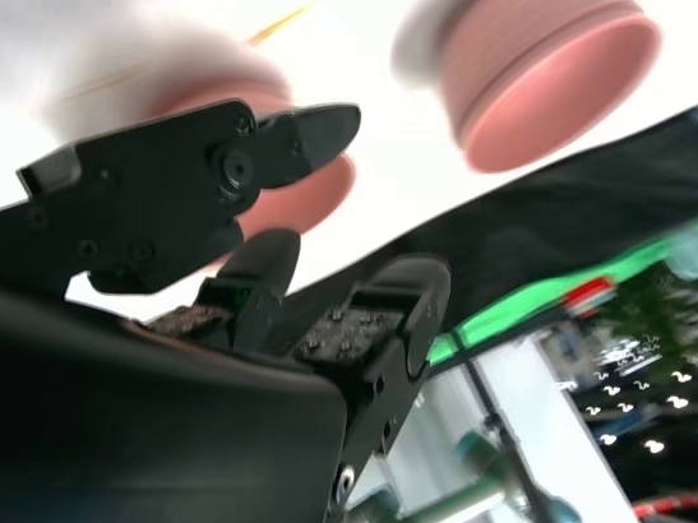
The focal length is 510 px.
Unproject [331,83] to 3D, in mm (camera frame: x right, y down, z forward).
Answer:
(-10, -100, 283)

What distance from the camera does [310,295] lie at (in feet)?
2.066

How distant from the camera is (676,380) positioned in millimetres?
3316

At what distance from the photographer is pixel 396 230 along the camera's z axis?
1.824 ft

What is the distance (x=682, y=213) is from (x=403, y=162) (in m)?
0.770

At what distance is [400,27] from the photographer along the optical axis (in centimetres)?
26.7

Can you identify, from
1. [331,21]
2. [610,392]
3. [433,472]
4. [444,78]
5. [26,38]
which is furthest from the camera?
[610,392]

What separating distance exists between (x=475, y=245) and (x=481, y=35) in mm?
764

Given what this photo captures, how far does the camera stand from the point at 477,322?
3.293 ft

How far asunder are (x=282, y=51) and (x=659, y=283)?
3.504 m

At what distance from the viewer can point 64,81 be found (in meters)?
0.205

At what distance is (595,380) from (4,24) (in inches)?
153.89

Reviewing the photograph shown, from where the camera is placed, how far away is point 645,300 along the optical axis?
124.87 inches

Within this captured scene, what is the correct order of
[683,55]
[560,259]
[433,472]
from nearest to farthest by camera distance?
[683,55] < [560,259] < [433,472]

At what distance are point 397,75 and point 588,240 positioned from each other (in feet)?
2.514

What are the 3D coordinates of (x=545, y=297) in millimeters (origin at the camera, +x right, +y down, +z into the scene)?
(400, 74, 1015)

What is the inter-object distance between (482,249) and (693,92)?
1.509 ft

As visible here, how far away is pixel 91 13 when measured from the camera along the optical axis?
0.185 metres

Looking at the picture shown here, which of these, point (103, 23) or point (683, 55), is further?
point (683, 55)

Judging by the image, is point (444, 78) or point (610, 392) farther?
point (610, 392)

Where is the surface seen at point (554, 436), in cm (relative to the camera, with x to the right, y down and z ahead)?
(90.8, 77.6, 219.0)

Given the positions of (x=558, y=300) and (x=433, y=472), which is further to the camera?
(x=433, y=472)

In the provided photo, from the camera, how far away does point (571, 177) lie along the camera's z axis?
0.943 metres
